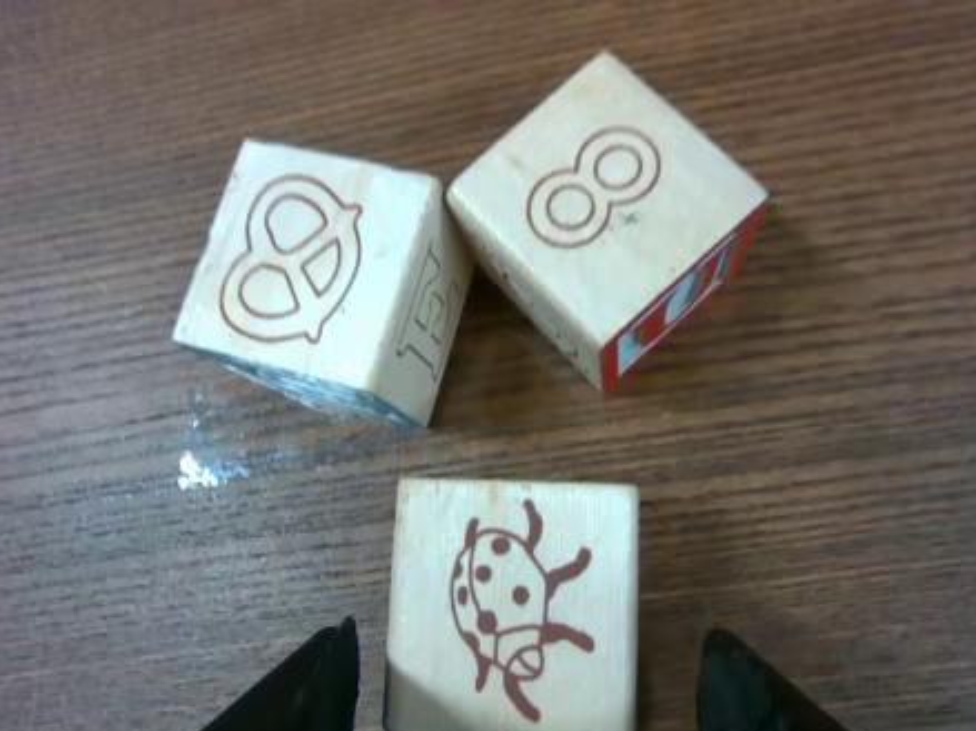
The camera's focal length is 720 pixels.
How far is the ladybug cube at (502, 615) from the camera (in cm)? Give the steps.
True size ≈ 2.9 cm
Edges: (390, 612), (636, 619)
Size in pixels = √((636 − 390)² + (619 − 612)²) = 246 px
Distance = focal length × true size / size in pixels = 720 × 2.9 / 246 = 8.5 cm
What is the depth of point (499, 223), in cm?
9.3
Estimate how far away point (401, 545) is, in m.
0.088
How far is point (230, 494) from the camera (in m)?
0.122
